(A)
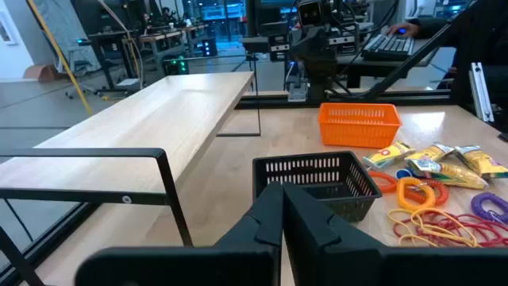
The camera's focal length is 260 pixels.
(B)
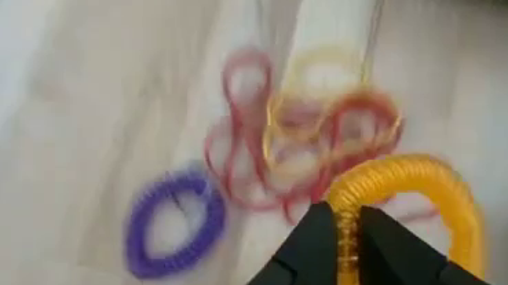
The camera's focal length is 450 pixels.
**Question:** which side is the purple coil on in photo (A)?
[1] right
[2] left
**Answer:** 1

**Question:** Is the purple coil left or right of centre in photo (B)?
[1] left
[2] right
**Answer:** 1

